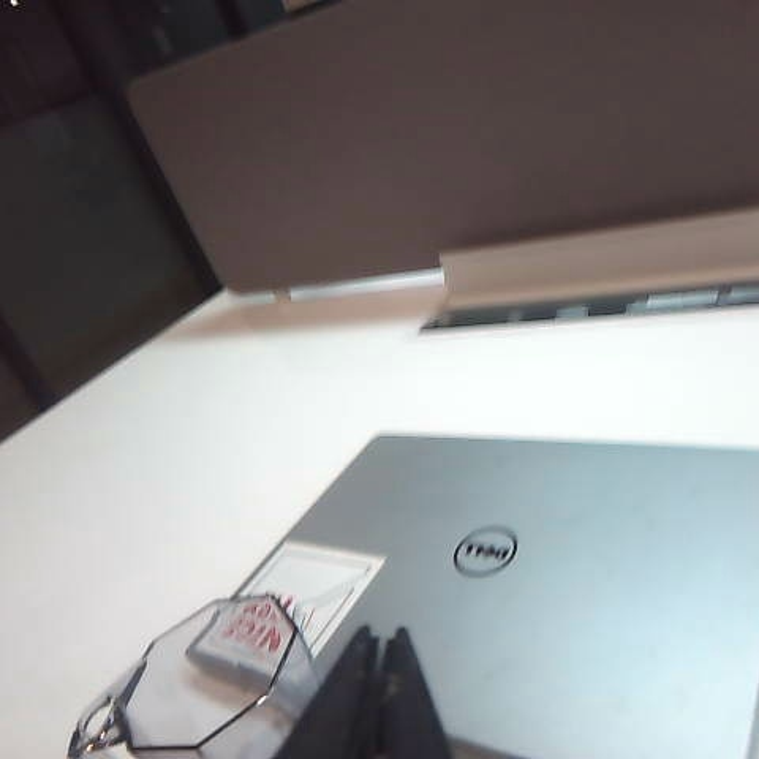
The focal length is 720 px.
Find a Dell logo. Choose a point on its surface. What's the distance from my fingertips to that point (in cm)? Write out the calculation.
Where the fingertips would meet: at (384, 657), depth ≈ 9.6 cm
Dell logo: at (486, 551), depth ≈ 43.8 cm
Forward = object depth - fingertip depth = 43.8 - 9.6 = 34.2 cm
Right of the fingertips ≈ 3.0 cm
Down from the fingertips ≈ 6.9 cm
Distance = sqrt(forward^2 + right^2 + down^2) = sqrt(34.2^2 + 3.0^2 + 6.9^2) = 35.0 cm
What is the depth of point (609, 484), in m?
0.46
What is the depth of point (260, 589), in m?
0.48
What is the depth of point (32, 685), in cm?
49.6
